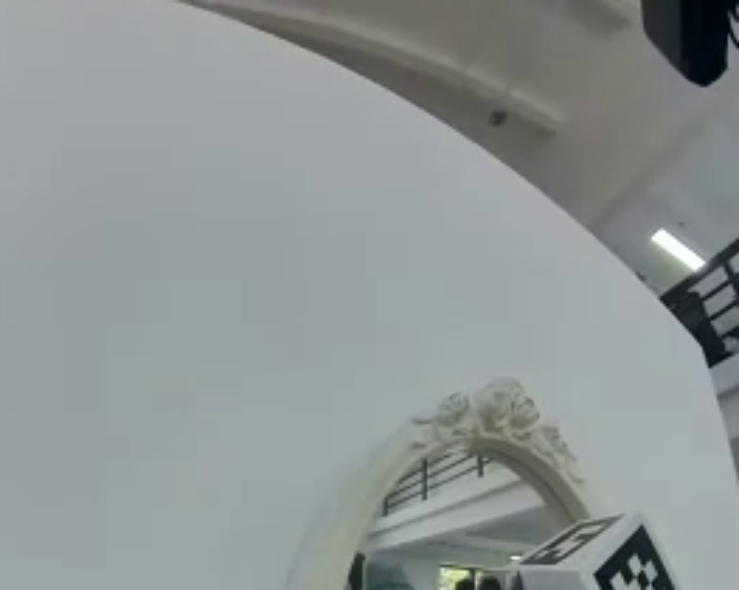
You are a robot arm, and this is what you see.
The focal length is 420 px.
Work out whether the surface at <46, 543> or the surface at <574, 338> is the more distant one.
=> The surface at <574, 338> is further.
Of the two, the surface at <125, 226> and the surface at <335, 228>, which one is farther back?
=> The surface at <335, 228> is the more distant one.
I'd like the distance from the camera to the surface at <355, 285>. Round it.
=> It's 64 centimetres away.
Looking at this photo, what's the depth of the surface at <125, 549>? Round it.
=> Depth: 31 centimetres.
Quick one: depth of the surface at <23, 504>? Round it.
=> I'd say 30 centimetres.
